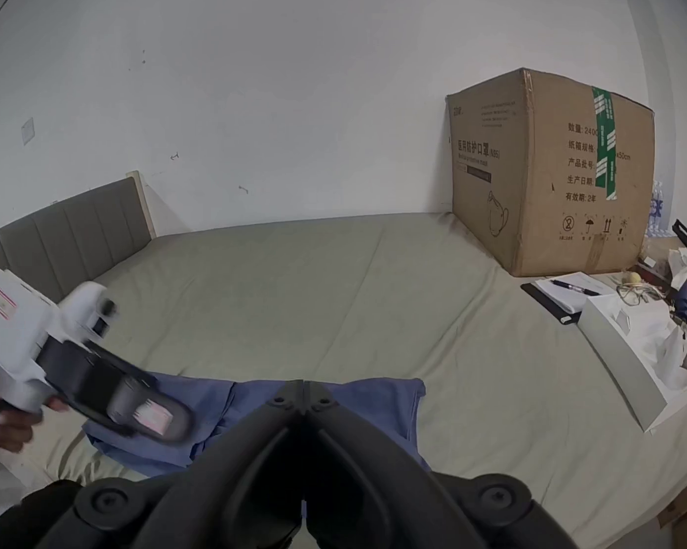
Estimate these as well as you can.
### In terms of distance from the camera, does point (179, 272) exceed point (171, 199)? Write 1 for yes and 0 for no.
0

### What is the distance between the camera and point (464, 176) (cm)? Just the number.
96.6

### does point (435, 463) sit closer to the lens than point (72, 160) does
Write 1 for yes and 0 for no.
1

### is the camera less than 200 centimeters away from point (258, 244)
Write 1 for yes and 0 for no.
1

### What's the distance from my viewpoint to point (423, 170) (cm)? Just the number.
111.2

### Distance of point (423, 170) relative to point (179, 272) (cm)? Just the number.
102.2

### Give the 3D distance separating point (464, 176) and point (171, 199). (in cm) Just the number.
134.5

